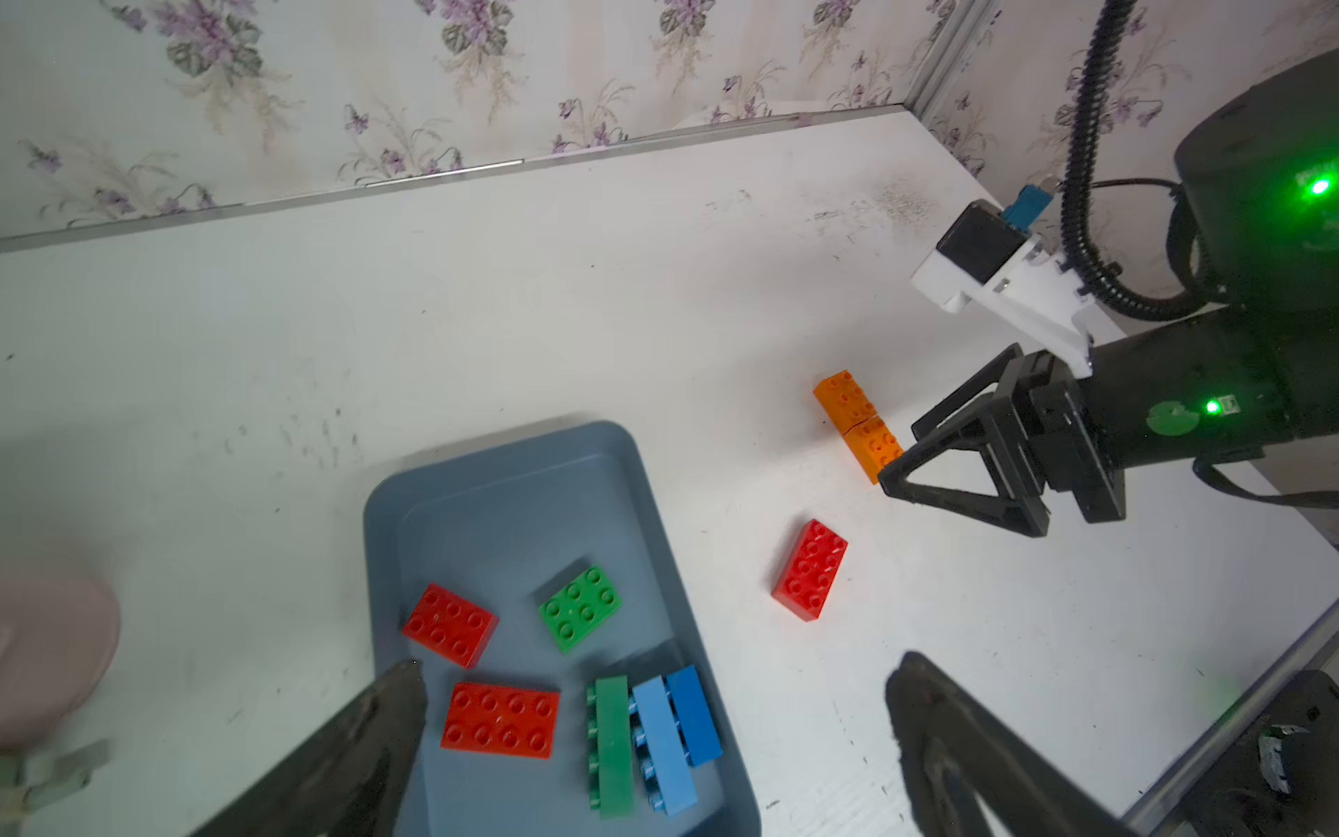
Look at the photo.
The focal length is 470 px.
Seen from the camera, the orange lego brick seen at 839,393 lies at a depth of 17 inches.
